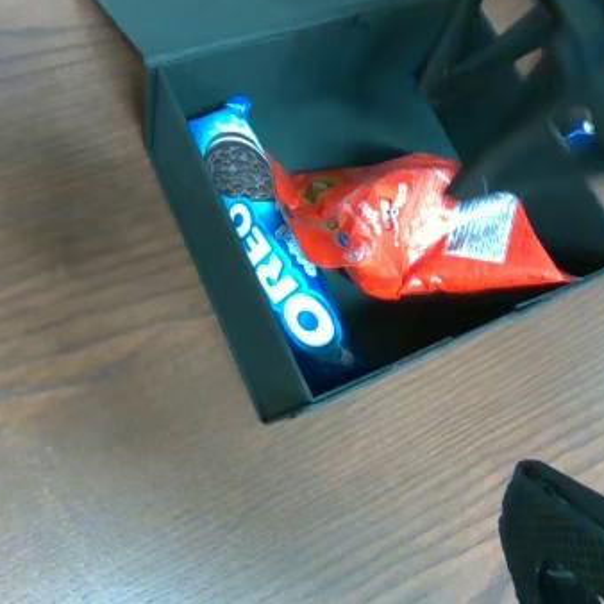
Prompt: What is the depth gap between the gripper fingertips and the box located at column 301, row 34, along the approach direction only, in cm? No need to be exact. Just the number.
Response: 28

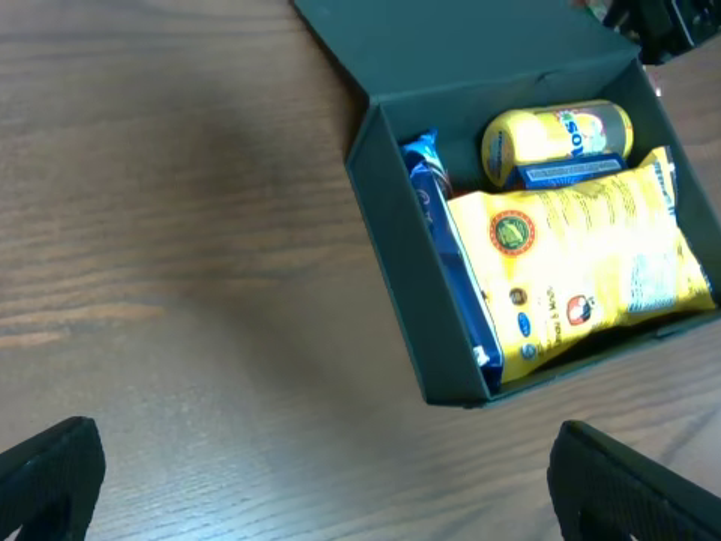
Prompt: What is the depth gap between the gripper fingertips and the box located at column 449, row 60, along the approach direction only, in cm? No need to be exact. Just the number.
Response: 28

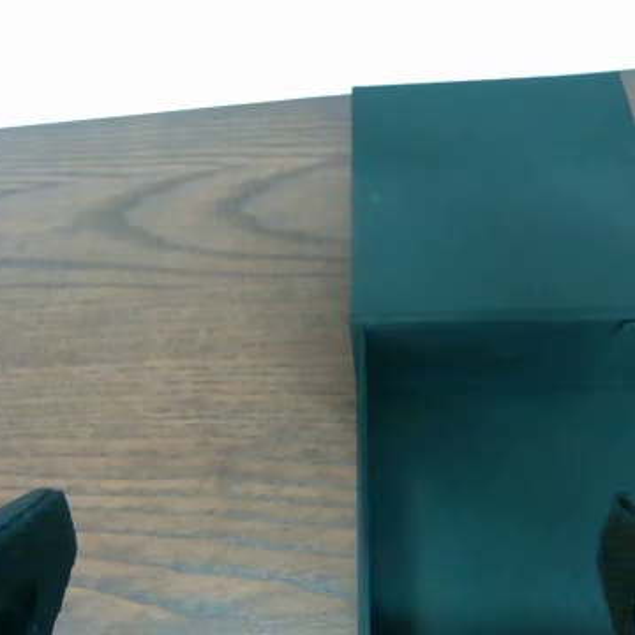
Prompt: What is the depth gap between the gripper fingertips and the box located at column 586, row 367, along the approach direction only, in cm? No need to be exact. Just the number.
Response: 19

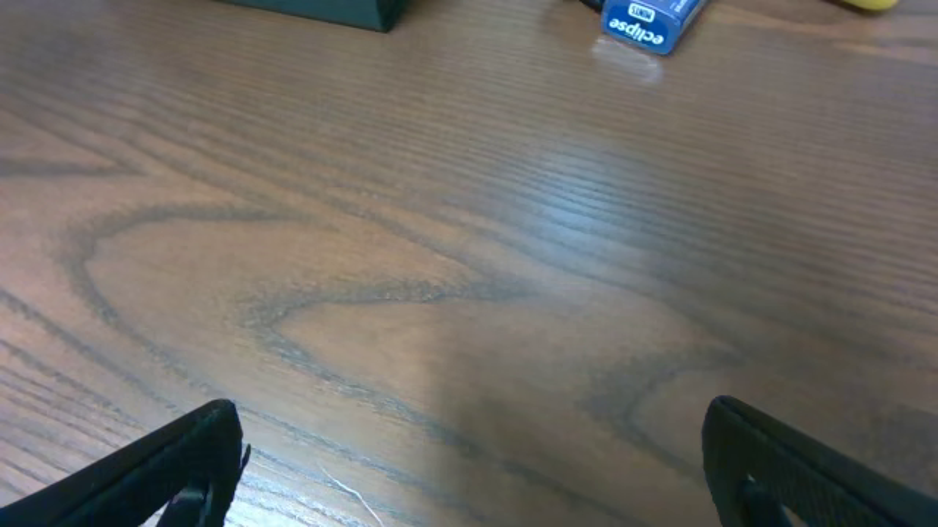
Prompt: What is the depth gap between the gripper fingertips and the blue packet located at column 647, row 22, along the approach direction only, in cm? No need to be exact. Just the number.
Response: 19

